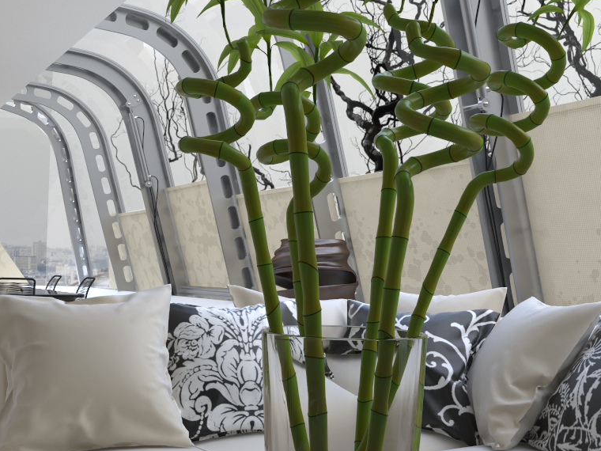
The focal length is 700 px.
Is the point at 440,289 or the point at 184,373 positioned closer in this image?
the point at 184,373

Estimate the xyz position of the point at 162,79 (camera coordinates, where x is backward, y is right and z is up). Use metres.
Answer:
(-7.18, -1.41, 1.49)

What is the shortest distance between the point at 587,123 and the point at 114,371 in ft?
8.88

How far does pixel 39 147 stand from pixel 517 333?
361 inches

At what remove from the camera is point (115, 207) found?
29.9 ft

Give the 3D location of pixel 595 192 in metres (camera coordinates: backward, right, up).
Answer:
(-3.65, 1.51, 0.17)

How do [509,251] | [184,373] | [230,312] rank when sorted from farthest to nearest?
[509,251] > [230,312] > [184,373]

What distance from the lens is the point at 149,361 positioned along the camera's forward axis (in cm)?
211

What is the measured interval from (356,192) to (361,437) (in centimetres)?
444

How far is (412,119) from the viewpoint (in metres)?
0.75

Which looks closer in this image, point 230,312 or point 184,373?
point 184,373

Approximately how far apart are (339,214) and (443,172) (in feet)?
3.69

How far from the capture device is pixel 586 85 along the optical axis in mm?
3639

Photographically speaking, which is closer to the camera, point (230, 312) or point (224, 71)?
point (230, 312)

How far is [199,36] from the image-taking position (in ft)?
20.4

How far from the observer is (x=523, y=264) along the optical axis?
4020 millimetres

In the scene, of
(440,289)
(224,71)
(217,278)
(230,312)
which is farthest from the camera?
(217,278)

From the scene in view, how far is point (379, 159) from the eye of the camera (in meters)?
4.98

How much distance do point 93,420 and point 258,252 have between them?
133 centimetres

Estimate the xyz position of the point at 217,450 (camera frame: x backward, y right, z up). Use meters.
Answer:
(-2.05, -0.25, -0.67)

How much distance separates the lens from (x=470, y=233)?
4.39 meters

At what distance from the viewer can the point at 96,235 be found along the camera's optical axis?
10.2 metres

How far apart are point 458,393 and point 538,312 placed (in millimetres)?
378
